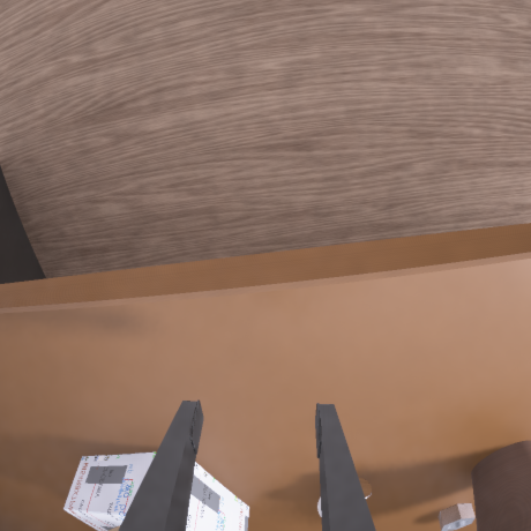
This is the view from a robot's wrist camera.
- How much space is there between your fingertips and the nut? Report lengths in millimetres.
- Distance is 289 mm.
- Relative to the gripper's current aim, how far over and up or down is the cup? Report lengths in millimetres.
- Jog 171 mm right and 118 mm down.
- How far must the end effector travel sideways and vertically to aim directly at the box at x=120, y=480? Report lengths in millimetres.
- Roughly 100 mm left and 119 mm down.
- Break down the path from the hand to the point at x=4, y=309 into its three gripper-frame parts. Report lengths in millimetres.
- Estimate: 141 mm left, 8 mm up and 42 mm forward.
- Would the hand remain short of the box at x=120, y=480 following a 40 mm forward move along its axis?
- No.
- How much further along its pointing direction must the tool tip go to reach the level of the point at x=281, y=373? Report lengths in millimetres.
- 41 mm from the fingertips.
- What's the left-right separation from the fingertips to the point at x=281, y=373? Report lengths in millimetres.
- Roughly 8 mm right.
